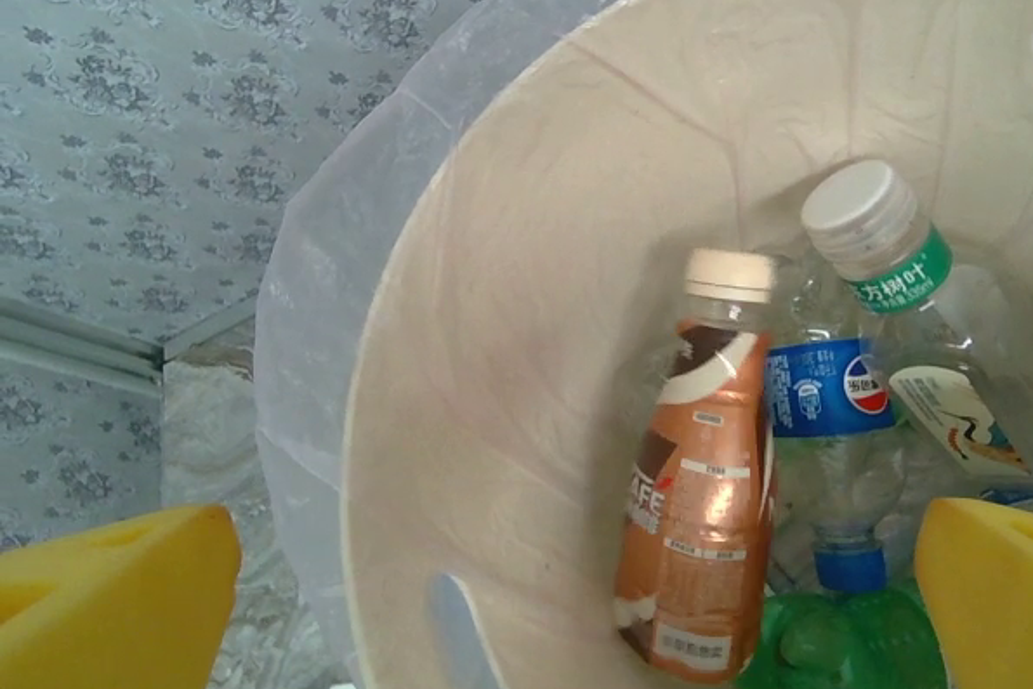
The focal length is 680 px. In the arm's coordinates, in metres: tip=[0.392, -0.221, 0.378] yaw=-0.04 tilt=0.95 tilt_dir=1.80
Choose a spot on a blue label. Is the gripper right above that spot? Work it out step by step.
Blue label: at (823, 393)
Where the gripper would land: (751, 590)
Gap right in the picture ~ 0.037 m
Gap up in the picture ~ 0.082 m
Picture right, in the arm's axes = (cos(yaw), sin(yaw)) = (cos(-0.04), sin(-0.04)) = (0.999, -0.040)
Picture up, in the arm's axes = (-sin(yaw), cos(yaw)) = (0.040, 0.999)
Move = gap right * picture right + gap up * picture up = 0.037 * (0.999, -0.040) + 0.082 * (0.040, 0.999) = (0.040, 0.080) m
Target = tip + move = (0.392, -0.221) + (0.040, 0.080) = (0.432, -0.141) m
Distance to move = sqrt(0.040**2 + 0.080**2) = 0.089 m
Lined up (within 0.02 m)? 0.089 >= 0.02, so no
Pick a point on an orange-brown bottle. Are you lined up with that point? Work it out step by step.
Orange-brown bottle: at (688, 601)
Where the gripper would land: (751, 590)
Gap right in the picture ~ -0.023 m
Gap up in the picture ~ -0.004 m
Picture right, in the arm's axes = (cos(yaw), sin(yaw)) = (cos(-0.04), sin(-0.04)) = (0.999, -0.040)
Picture up, in the arm's axes = (-sin(yaw), cos(yaw)) = (0.040, 0.999)
Move = gap right * picture right + gap up * picture up = -0.023 * (0.999, -0.040) + (-0.004) * (0.040, 0.999) = (-0.023, -0.003) m
Target = tip + move = (0.392, -0.221) + (-0.023, -0.003) = (0.369, -0.224) m
Distance to move = sqrt((-0.023)**2 + (-0.003)**2) = 0.023 m
Lined up (within 0.02 m)? 0.023 >= 0.02, so no
